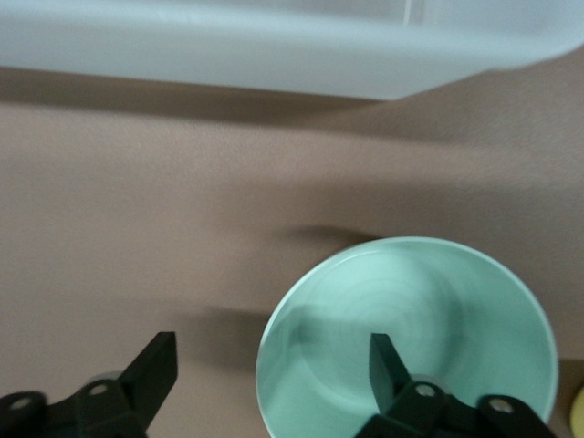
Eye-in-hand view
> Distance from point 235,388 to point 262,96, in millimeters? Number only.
153
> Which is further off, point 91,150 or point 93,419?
point 91,150
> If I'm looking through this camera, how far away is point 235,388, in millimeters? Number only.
192
